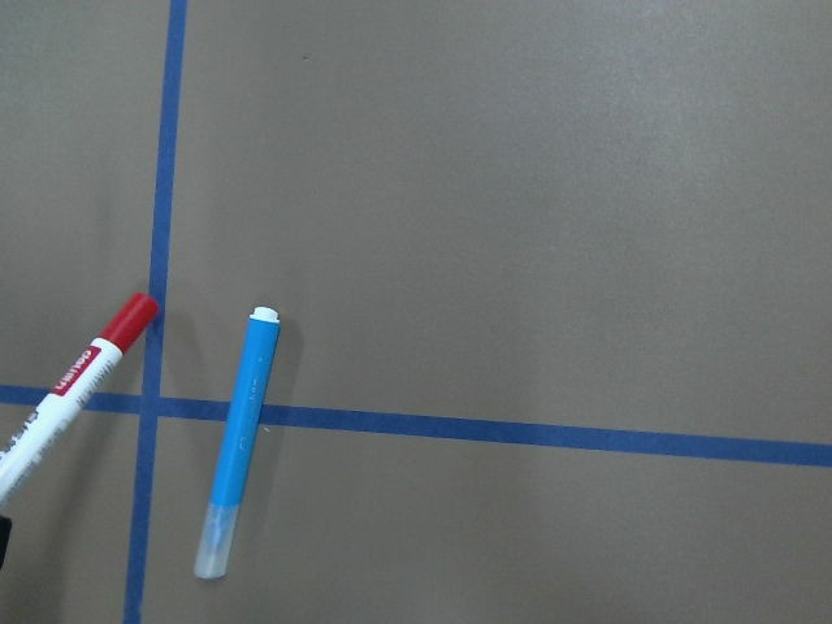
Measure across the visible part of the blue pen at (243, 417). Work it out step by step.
Actual size ≈ 13.4 cm
Edges: (207, 578), (268, 309)
Size in the image = sqrt((268 - 207)^2 + (578 - 309)^2) = 276 px
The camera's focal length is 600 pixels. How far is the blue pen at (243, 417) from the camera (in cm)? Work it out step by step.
Depth = focal length * actual size / size in the image = 600 * 13.4 / 276 = 29.1 cm
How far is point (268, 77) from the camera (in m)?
0.317
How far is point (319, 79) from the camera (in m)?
0.313
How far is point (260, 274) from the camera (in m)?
0.310
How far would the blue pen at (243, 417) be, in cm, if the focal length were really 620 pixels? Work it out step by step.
Depth = focal length * actual size / size in the image = 620 * 13.4 / 276 = 30.1 cm
